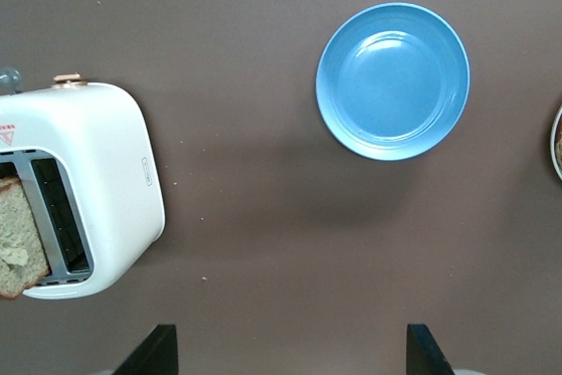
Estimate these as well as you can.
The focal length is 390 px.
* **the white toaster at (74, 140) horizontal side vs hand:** left
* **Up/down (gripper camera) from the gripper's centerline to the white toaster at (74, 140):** up
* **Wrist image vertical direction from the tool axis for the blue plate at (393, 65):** up
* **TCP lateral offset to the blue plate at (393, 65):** right by 109mm
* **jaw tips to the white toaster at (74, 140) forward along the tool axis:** 224mm
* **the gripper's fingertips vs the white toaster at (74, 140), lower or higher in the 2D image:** lower
